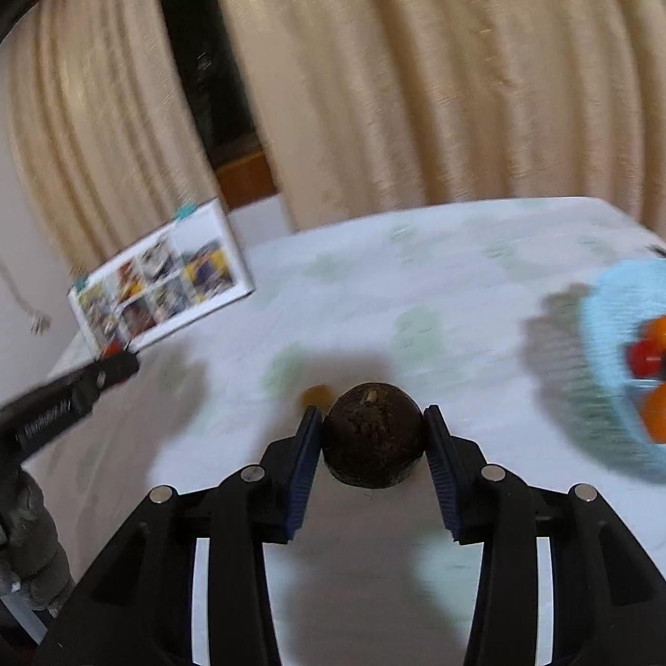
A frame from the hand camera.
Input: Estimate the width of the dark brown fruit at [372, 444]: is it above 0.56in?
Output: Yes.
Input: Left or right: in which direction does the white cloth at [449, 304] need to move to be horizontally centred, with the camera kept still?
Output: left
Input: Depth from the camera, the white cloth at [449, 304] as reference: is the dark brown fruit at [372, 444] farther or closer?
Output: closer
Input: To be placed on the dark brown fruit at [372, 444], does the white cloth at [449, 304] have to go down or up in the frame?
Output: down
